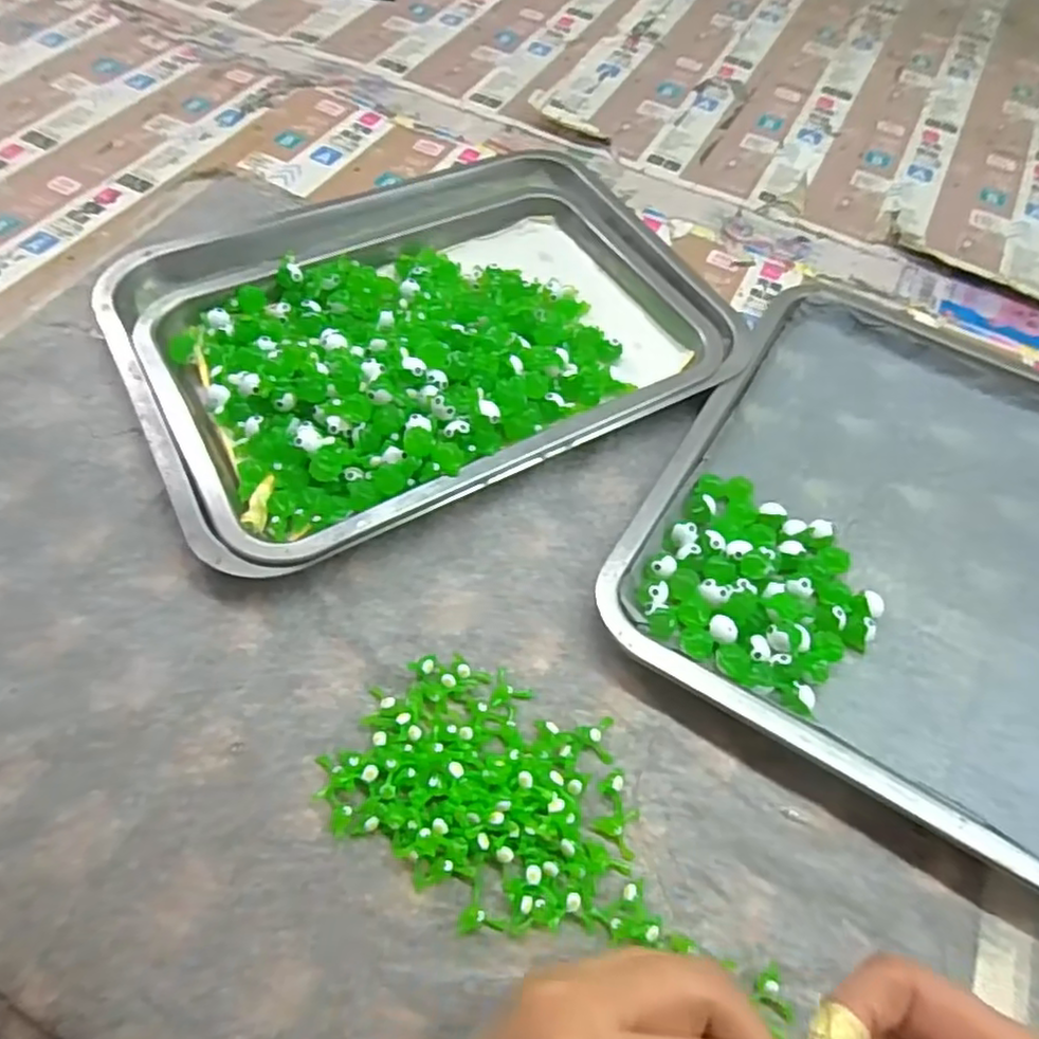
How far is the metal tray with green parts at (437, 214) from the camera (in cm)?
44.2
